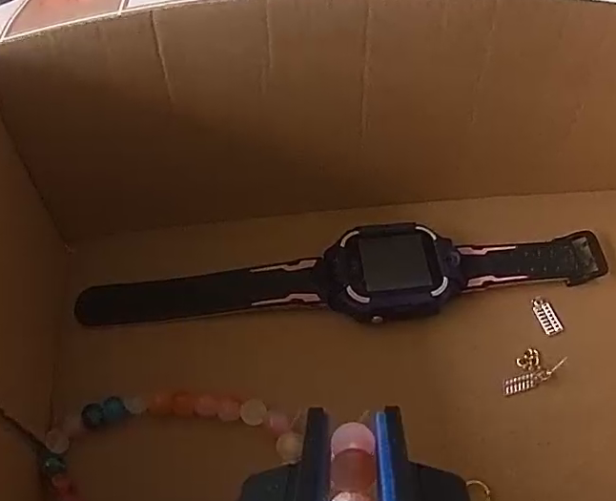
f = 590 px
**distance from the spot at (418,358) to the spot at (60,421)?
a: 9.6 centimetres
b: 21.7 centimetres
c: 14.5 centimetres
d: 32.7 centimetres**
c: 14.5 centimetres

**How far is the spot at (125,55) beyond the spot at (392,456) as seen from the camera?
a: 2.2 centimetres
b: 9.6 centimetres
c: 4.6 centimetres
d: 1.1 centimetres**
b: 9.6 centimetres

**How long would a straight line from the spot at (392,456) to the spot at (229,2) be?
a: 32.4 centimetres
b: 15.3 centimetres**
b: 15.3 centimetres

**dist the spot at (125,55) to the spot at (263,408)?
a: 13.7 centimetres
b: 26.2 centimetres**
a: 13.7 centimetres

